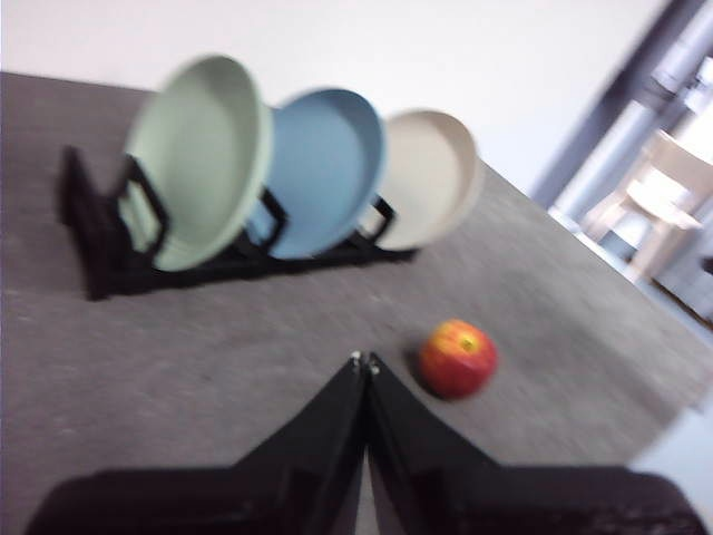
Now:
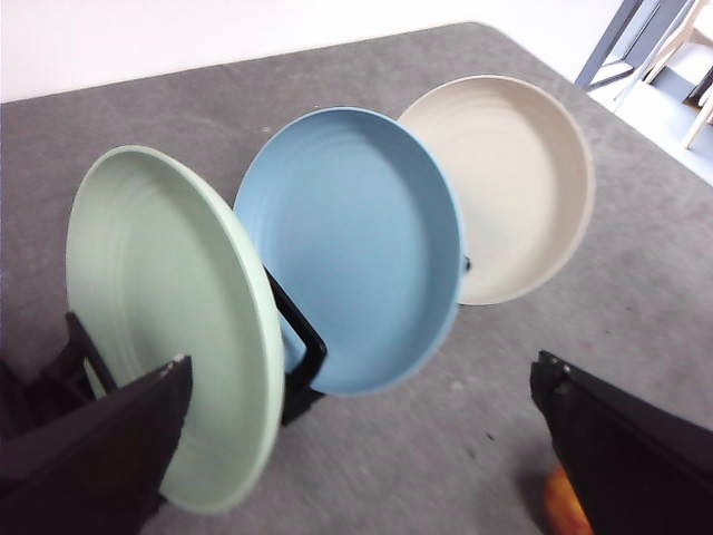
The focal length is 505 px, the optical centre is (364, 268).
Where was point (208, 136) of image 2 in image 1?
hidden
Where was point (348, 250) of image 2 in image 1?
[312, 173]
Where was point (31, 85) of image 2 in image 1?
[110, 69]
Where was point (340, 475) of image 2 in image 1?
[278, 313]
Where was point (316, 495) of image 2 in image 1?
[260, 317]
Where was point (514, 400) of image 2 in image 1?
on the gripper
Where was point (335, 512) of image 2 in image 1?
[271, 328]
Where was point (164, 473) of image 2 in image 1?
on the gripper
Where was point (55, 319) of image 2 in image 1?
[100, 185]
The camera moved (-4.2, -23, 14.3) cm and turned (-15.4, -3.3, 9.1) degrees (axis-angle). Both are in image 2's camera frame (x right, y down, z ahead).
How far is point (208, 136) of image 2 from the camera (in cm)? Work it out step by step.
Match in image 1: hidden, so can't triangulate
Depth by eye ≈ 55.6 cm
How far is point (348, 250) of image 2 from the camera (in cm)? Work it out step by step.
Match in image 1: (312, 173)
Lens distortion: small
Corrected for the turn = (312, 173) rotated by (15.4, 3.3, -9.1) degrees = (311, 31)
Parallax in y = 31 − 250 = -219 px
Pixels from centre = 31 − 268 = -237 px
Depth = (focal length × move down − pixels from centre × move ahead) ÷ parallax = (505 × (-23) − (-237) × 14.3) ÷ (-219) = (-11615 − (-3389.1)) ÷ (-219) = -8225.9 ÷ (-219) = 37.6 cm
